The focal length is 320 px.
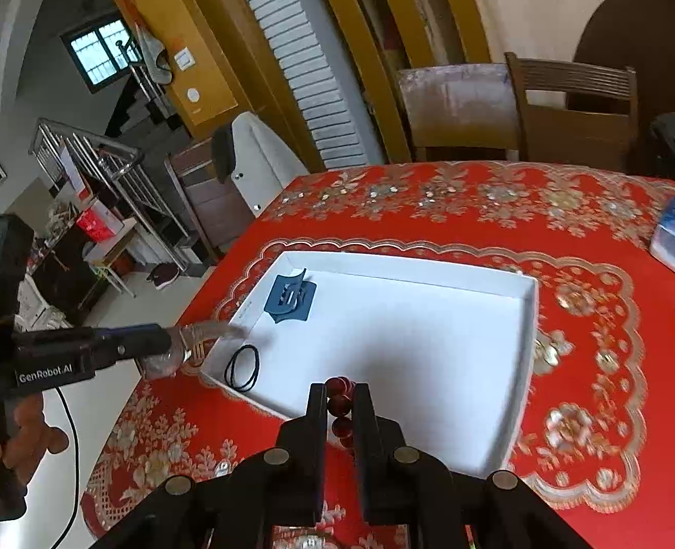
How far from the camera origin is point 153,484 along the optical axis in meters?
0.280

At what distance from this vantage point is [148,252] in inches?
99.73

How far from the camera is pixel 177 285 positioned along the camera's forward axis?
2.194m

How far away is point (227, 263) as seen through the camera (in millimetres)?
564

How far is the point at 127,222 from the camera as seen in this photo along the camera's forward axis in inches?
89.29

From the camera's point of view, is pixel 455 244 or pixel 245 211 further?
pixel 245 211

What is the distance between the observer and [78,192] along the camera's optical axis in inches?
88.65

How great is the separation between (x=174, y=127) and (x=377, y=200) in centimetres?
346.6

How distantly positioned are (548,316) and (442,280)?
12.9cm

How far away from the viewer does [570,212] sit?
0.371 metres

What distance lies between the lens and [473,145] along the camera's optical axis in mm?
874

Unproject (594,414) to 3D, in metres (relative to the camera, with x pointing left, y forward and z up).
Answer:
(-0.230, 0.192, -0.114)

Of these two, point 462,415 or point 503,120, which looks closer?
point 462,415

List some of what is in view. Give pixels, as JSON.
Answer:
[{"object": "dark red bead bracelet", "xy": [339, 412]}]

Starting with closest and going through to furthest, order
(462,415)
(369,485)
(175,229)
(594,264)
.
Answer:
(369,485) < (462,415) < (594,264) < (175,229)

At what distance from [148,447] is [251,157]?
83.4 centimetres

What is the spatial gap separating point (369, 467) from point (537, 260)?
0.362 m

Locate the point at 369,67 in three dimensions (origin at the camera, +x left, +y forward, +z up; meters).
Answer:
(-0.105, 0.882, 0.683)
